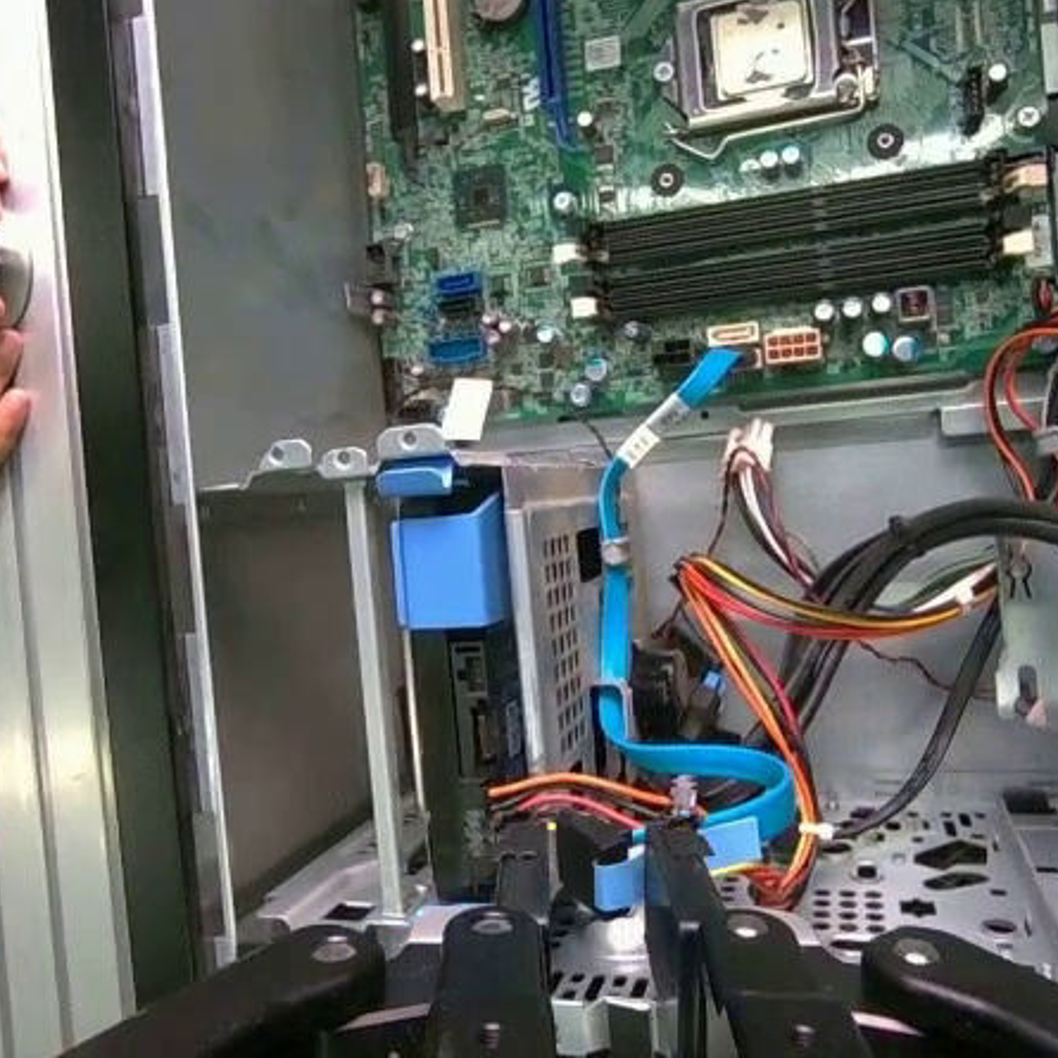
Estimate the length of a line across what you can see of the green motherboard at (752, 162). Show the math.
Real span ~ 24.4 cm
Edges: (369, 170), (1046, 157)
Span in the image = sqrt((1046 - 369)**2 + (170 - 157)**2) = 677 px
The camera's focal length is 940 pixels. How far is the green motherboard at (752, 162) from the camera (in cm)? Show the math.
Distance = focal length * real span / span in the image = 940 * 24.4 / 677 = 33.9 cm
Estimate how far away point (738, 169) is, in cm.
33.8
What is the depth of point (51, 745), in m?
0.465
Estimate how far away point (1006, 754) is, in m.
0.329
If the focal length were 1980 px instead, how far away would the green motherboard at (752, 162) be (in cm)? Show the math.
Distance = focal length * real span / span in the image = 1980 * 24.4 / 677 = 71.4 cm
